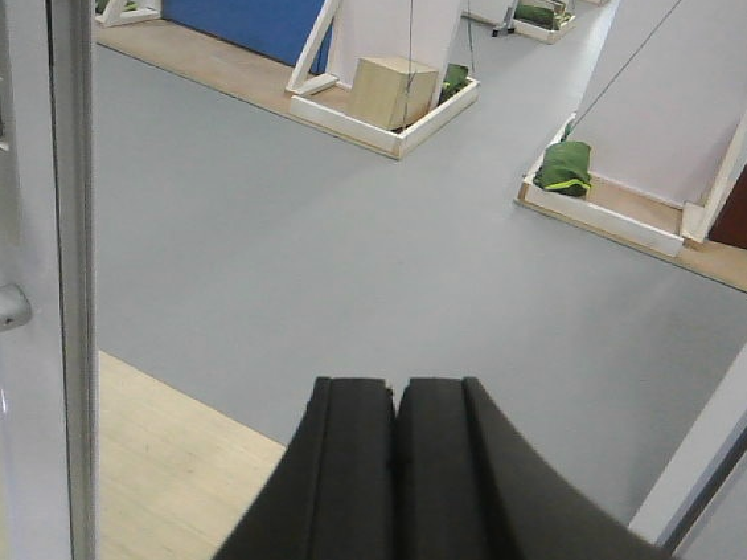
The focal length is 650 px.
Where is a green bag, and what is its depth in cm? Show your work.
Location: (565, 166)
Endpoints: (542, 161), (589, 172)
Span in the image = √((589 - 542)² + (172 - 161)²) = 48 px
Real span ≈ 18.8 cm
Distance = focal length × real span / span in the image = 650 × 18.8 / 48 = 254.6 cm
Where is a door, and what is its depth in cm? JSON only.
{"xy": [25, 193], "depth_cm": 37.8}
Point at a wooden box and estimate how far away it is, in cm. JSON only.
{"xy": [393, 90], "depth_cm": 270.2}
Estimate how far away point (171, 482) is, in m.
1.211
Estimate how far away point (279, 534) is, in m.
0.075
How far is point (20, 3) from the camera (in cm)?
32.5
